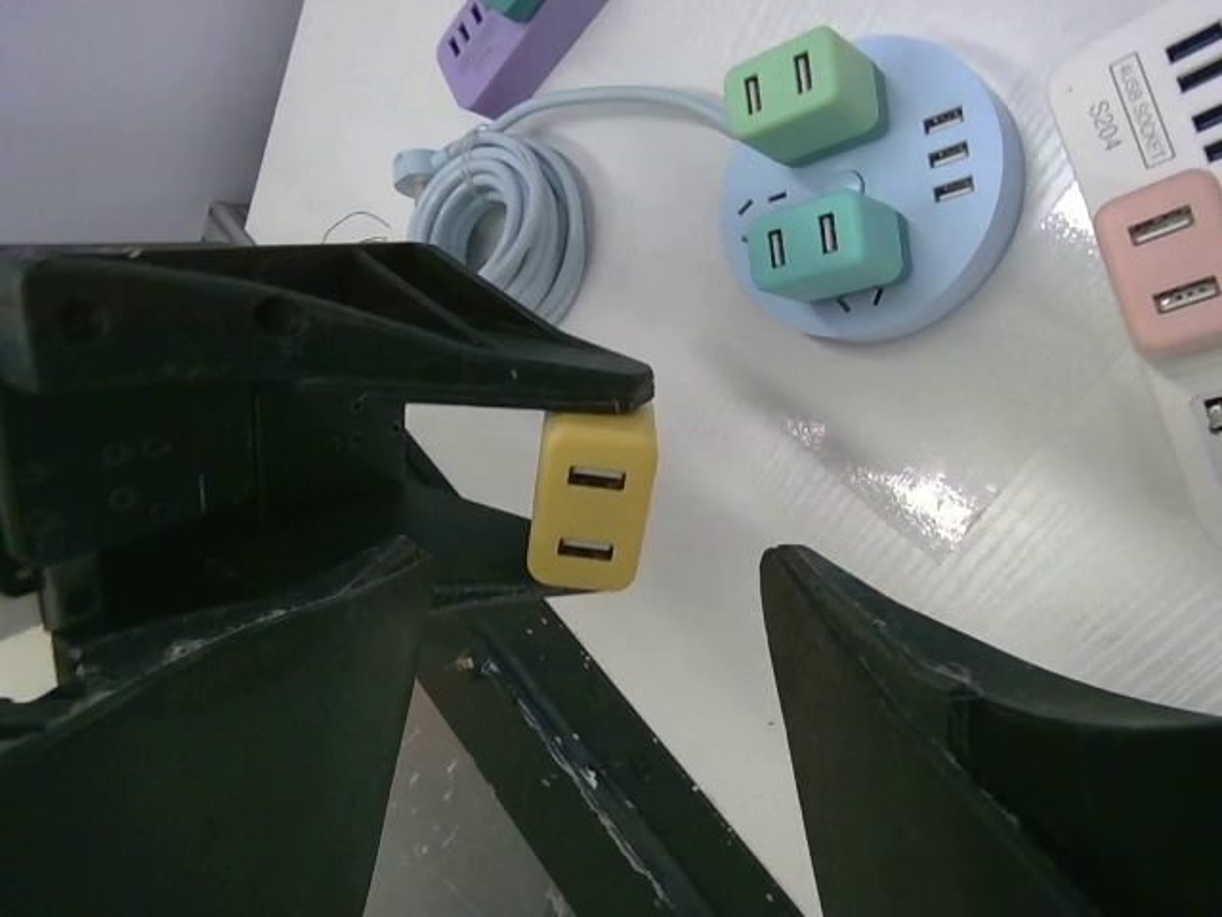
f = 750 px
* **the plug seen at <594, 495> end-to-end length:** 0.04 m
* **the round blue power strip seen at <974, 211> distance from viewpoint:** 0.25 m
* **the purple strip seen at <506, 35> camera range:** 0.38 m
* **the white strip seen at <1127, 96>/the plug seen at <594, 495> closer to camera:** the plug
